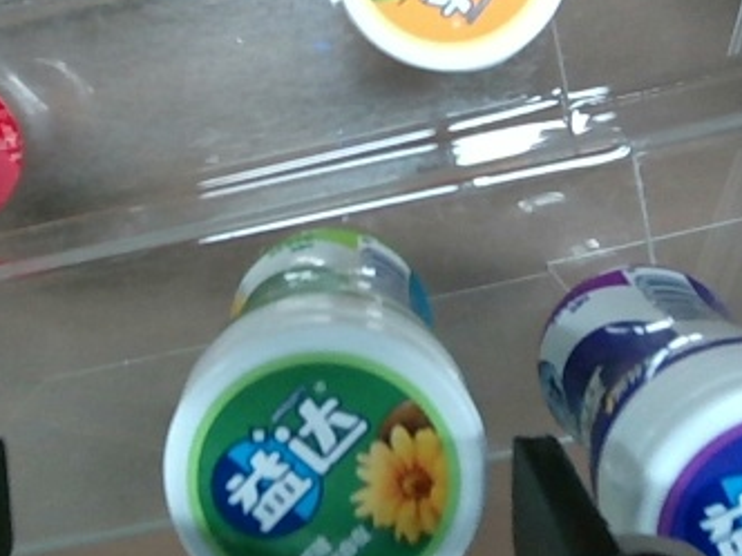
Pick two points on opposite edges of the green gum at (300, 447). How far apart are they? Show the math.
True size ≈ 5.4 cm
Opposite edges: (169, 512), (458, 370)
Apparent size = √((458 − 169)² + (512 − 370)²) = 322 px
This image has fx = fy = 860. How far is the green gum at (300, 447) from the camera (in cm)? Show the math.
Depth = focal length × true size / apparent size = 860 × 5.4 / 322 = 14.4 cm
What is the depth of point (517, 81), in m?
0.363
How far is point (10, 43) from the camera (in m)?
0.368
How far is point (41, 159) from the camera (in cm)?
37.3
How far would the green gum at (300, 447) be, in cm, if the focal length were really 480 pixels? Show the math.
Depth = focal length × true size / apparent size = 480 × 5.4 / 322 = 8.0 cm
